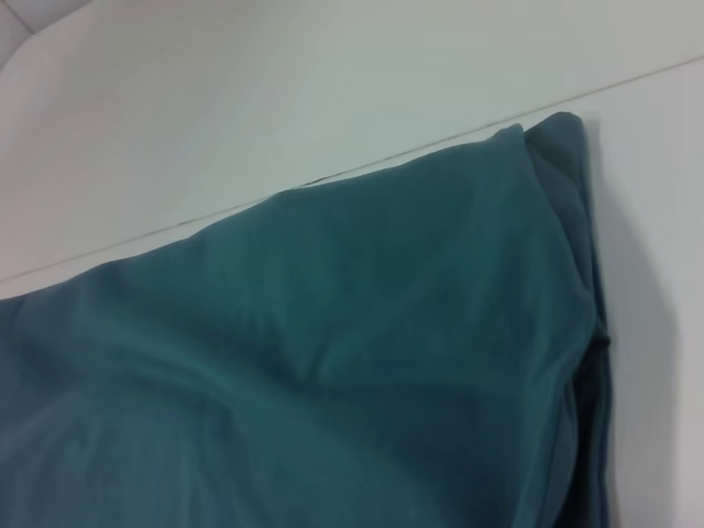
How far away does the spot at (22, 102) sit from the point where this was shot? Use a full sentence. From the lens, the spot at (22, 102) is about 34.8 in away.
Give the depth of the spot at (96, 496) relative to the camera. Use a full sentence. The spot at (96, 496) lies at roughly 13.3 in from the camera.
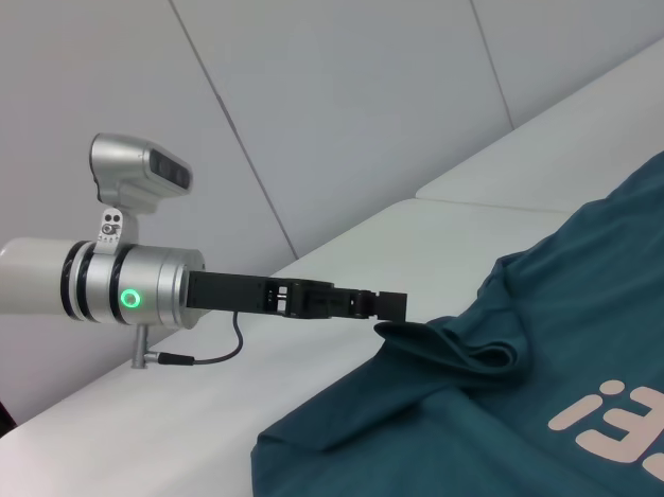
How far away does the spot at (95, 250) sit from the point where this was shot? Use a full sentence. From the lens, the spot at (95, 250) is about 16.5 in away.
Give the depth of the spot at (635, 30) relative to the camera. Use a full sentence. The spot at (635, 30) lies at roughly 40.2 in from the camera.
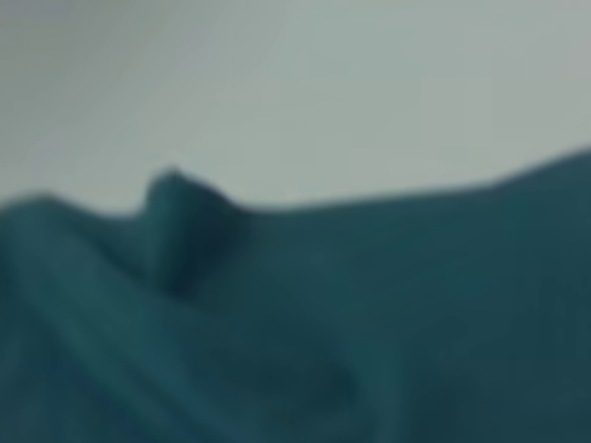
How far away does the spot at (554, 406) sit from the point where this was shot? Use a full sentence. From the lens, the spot at (554, 406) is about 15.8 in away.
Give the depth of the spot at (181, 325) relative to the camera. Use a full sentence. The spot at (181, 325) lies at roughly 18.0 in from the camera.
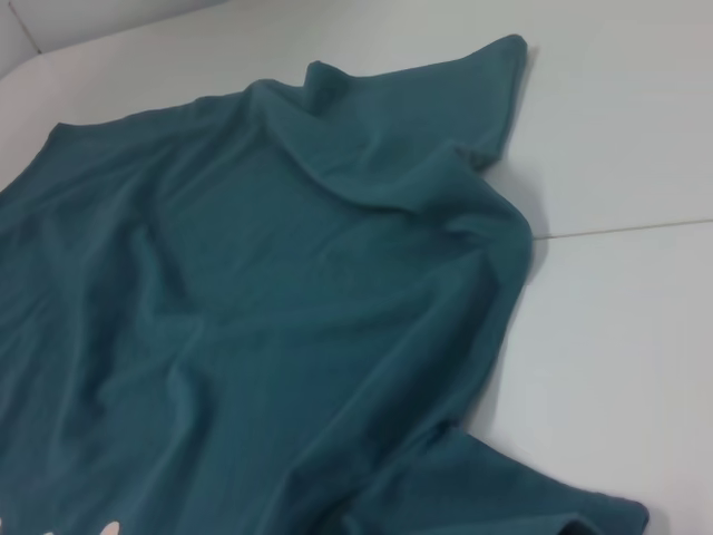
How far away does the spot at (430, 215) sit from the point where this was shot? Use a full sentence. From the lens, the spot at (430, 215) is about 15.0 in away.
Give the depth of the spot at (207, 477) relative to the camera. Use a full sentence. The spot at (207, 477) lies at roughly 11.7 in from the camera.
